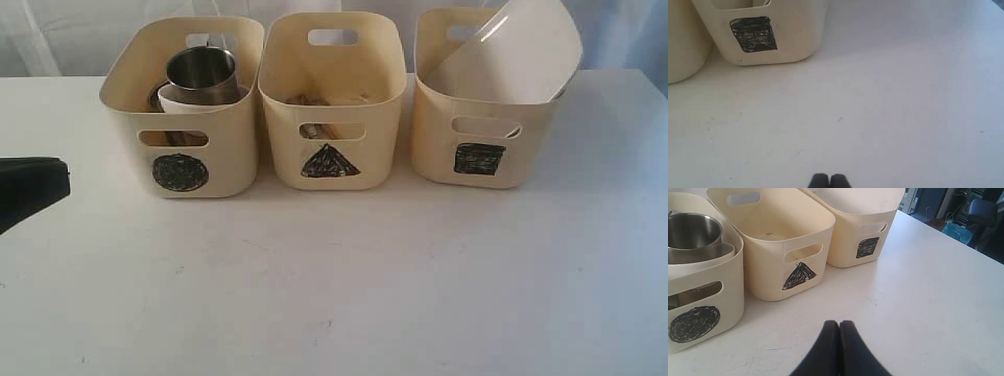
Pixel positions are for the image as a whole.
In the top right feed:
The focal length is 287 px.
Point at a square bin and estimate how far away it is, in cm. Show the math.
Position in the image: (755, 34)
Opposite edges: (706, 27), (823, 27)
Span in the image = 823 - 706 = 117 px
Real span ≈ 16.5 cm
Distance = focal length * real span / span in the image = 287 * 16.5 / 117 = 40.5 cm
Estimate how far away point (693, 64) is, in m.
0.44
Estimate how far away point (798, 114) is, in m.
0.35
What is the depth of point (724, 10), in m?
0.37
